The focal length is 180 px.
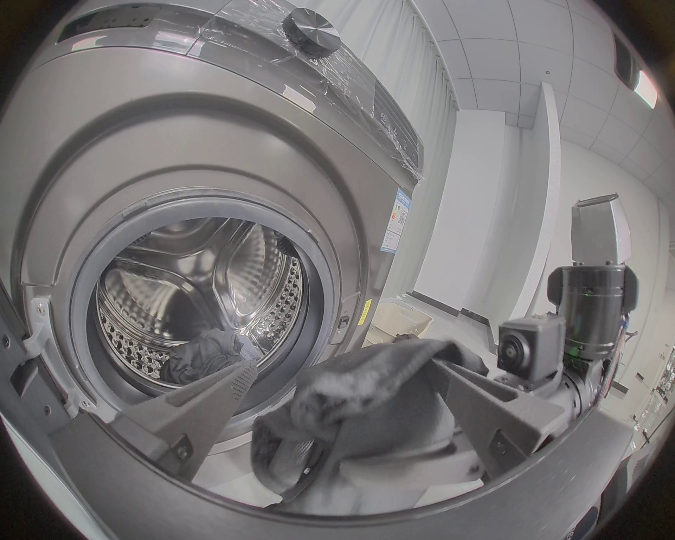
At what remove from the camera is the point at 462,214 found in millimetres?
1943

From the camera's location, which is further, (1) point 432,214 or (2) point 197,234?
(1) point 432,214

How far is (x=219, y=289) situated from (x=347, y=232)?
0.375 m

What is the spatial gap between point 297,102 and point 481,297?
8.676 feet

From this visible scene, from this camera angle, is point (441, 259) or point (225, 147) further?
point (441, 259)

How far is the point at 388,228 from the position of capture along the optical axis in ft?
1.042

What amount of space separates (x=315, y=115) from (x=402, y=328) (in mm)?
971

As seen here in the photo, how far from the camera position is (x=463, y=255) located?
6.521ft

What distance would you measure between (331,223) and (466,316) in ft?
8.336

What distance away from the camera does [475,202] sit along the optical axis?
1825 millimetres

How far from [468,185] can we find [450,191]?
24.9cm

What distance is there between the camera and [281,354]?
12.77 inches

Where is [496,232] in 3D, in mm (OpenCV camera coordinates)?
(1927, -442, 1761)

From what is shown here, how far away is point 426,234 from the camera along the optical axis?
6.920 ft

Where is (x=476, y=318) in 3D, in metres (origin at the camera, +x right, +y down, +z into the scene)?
(1.798, 0.630, 1.960)

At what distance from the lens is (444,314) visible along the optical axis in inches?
78.54

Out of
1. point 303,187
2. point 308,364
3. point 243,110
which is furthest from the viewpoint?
point 308,364

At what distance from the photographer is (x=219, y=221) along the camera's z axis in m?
0.371

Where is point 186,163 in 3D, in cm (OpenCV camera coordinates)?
(-11.6, -8.2, 10.3)

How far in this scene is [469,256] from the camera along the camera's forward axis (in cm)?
194.3

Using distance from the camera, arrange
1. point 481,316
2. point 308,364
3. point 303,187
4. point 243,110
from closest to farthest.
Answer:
point 243,110 < point 303,187 < point 308,364 < point 481,316

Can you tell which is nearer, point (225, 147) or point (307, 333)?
point (225, 147)

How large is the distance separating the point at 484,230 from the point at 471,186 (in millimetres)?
559
